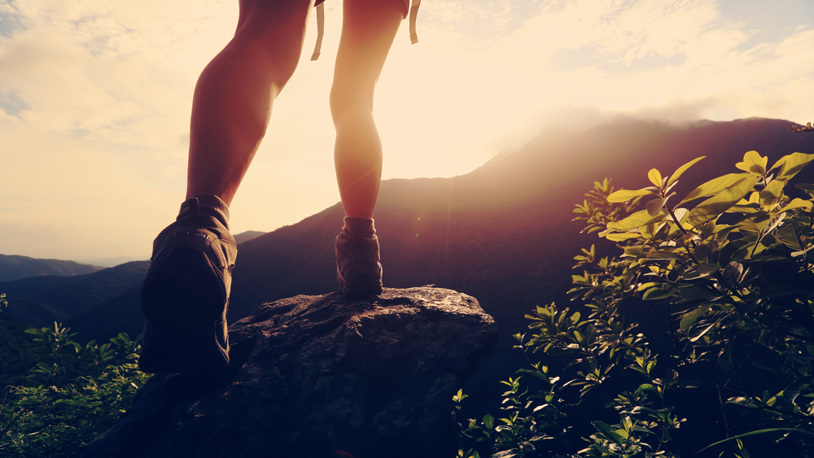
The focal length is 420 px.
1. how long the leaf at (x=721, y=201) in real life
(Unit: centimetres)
Approx. 9.4 centimetres.
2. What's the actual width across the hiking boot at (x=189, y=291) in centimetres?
Approx. 10.5 centimetres.
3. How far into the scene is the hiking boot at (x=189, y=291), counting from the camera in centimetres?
Approx. 49.6 centimetres.
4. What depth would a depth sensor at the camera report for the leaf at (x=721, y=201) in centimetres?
Approx. 46.9 centimetres.
